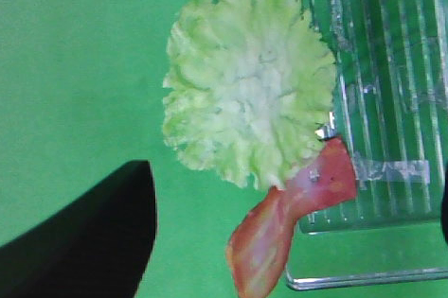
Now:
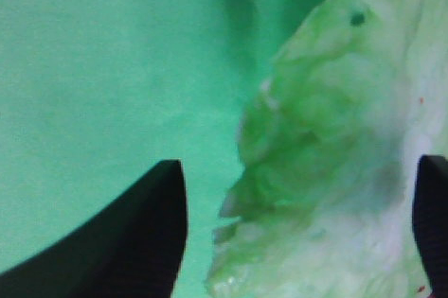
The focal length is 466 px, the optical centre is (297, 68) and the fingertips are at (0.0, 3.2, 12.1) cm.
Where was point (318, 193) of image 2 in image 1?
[213, 83]
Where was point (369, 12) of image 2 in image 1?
out of view
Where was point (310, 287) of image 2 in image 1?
[218, 143]
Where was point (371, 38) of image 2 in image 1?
[225, 10]
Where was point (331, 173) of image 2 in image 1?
[219, 75]
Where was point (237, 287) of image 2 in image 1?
[178, 137]
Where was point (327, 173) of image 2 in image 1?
[216, 75]
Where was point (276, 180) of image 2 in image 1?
[188, 71]
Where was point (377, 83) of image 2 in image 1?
[233, 33]
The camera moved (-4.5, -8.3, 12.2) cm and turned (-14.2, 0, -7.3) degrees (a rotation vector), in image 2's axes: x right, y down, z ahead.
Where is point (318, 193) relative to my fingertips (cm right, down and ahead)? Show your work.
In image 1: (213, 83)
Lens distortion: small
Corrected for the turn = (213, 83) rotated by (14.2, 0, 7.3) degrees = (217, -45)
Disparity in y = -45 - 193 = -238 px
Pixels from centre = -45 - 68 = -113 px
Depth = (focal length * move down - pixels from centre * move ahead) / disparity = (466 * (-8.3) - (-113) * 12.2) / (-238) = (-3867.8 - (-1378.6)) / (-238) = -2489.2 / (-238) = 10.5 cm
Right of the camera = (x - centre x) * depth / focal length = (318 - 297) * 10.5 / 466 = 0.5 cm
Down from the camera = (y - centre y) * depth / focal length = (193 - 68) * 10.5 / 466 = 2.8 cm
From the fingertips = (right, down, depth) - fingertips = (0.5, 2.8, 10.5) - (0.0, 3.2, 12.1) = (0.5, -0.4, -1.6) cm
If I closed now, would that point be between the fingertips? yes
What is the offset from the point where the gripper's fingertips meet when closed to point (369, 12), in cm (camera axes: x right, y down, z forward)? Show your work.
In image 1: out of view, so can't triangulate
Depth by eye ~ 10.1 cm
Right of the camera = (x - centre x) * depth / focal length = (369 - 297) * 10.1 / 466 = 1.6 cm
Down from the camera = (y - centre y) * depth / focal length = (12 - 68) * 10.1 / 466 = -1.2 cm
From the fingertips = (right, down, depth) - fingertips = (1.6, -1.2, 10.1) - (0.0, 3.2, 12.1) = (1.6, -4.4, -2.0) cm
If I closed now, would that point be between the fingertips? no
